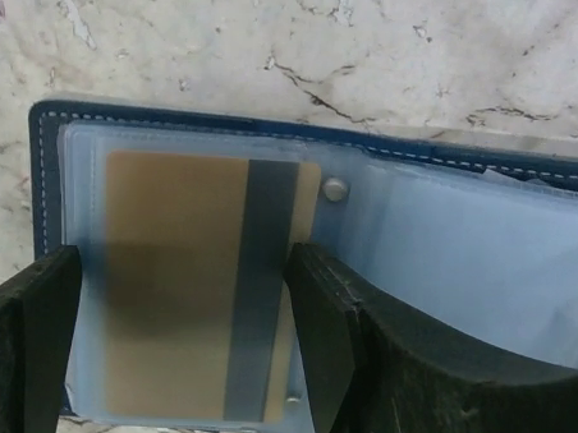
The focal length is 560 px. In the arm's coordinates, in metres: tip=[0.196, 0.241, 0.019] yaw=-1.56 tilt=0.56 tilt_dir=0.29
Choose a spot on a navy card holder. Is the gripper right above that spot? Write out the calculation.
Navy card holder: pixel (42, 165)
Going straight down, the gripper lands at: (187, 255)
Error right in the image ≈ -0.040 m
Error up in the image ≈ 0.022 m
Image right, in the arm's axes = (cos(yaw), sin(yaw)) = (cos(-1.56), sin(-1.56)) = (0.011, -1.000)
Image up, in the arm's axes = (-sin(yaw), cos(yaw)) = (1.000, 0.011)
Move = error right × image right + error up × image up = -0.040 × (0.011, -1.000) + 0.022 × (1.000, 0.011) = (0.022, 0.040) m
New position = tip + move = (0.196, 0.241) + (0.022, 0.040) = (0.218, 0.281) m
Distance to move = √(0.022² + 0.040²) = 0.046 m
Lined up (within 0.02 m)? 0.046 ≥ 0.02, so no
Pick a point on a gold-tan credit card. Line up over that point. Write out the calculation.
Gold-tan credit card: pixel (171, 247)
Going straight down, the gripper lands at: (187, 255)
Error right in the image ≈ -0.004 m
Error up in the image ≈ 0.002 m
Image right, in the arm's axes = (cos(yaw), sin(yaw)) = (cos(-1.56), sin(-1.56)) = (0.011, -1.000)
Image up, in the arm's axes = (-sin(yaw), cos(yaw)) = (1.000, 0.011)
Move = error right × image right + error up × image up = -0.004 × (0.011, -1.000) + 0.002 × (1.000, 0.011) = (0.002, 0.004) m
New position = tip + move = (0.196, 0.241) + (0.002, 0.004) = (0.198, 0.245) m
Distance to move = √(0.002² + 0.004²) = 0.004 m
Lined up before moving (within 0.02 m)? 0.004 < 0.02, so yes
